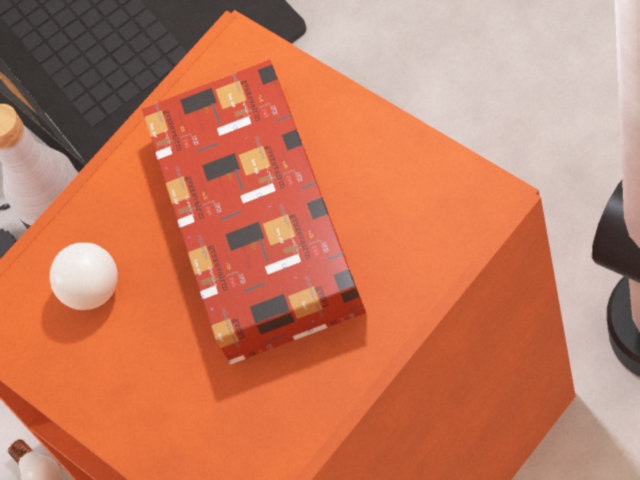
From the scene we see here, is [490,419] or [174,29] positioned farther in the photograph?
[174,29]

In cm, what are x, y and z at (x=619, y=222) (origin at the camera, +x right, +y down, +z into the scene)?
(21.1, -1.2, 122.4)

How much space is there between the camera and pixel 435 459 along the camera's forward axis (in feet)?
3.896

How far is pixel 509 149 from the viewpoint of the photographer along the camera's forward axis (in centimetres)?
148.9

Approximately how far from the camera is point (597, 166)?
146.5cm

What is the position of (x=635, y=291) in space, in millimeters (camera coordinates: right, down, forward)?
(234, 38, 1289)

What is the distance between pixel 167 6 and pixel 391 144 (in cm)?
54.6

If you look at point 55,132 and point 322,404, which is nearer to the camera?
point 322,404

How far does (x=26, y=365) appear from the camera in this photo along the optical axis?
1108 mm

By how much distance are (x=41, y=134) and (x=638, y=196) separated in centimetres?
54.0

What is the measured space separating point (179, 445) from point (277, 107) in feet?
0.741

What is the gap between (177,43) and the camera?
62.82 inches

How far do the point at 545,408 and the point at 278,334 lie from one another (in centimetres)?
33.4

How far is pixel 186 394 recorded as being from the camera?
1076mm

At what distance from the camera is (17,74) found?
1617 millimetres

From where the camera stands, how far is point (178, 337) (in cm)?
109.6
